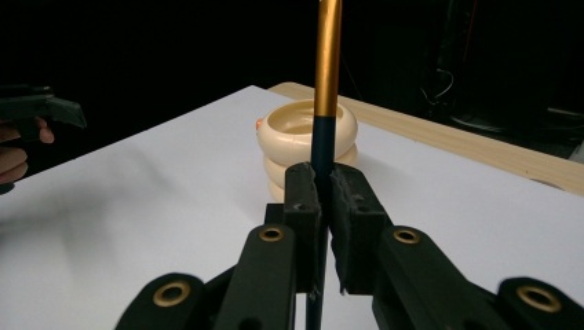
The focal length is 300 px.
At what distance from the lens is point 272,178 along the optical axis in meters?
0.315

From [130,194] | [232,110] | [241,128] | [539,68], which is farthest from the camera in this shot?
[539,68]

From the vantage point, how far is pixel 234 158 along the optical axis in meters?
0.443

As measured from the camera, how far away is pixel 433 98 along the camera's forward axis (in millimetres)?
1475

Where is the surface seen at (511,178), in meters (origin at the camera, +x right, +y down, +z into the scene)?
(0.244, 0.013, 0.328)

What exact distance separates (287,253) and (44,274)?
1.224ft

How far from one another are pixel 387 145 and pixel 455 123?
1391 millimetres

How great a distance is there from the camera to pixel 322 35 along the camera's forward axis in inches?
3.18

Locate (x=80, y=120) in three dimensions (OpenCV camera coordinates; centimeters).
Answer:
(-22.4, -4.9, 31.6)

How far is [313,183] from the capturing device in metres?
0.083

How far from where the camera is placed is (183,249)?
0.313 m

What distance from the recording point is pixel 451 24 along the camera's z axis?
147.1 centimetres

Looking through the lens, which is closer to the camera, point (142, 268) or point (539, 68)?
point (142, 268)

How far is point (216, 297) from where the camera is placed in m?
0.061

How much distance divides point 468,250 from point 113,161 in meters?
0.512

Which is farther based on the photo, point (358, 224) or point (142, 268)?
point (142, 268)

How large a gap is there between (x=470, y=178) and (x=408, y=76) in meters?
1.095
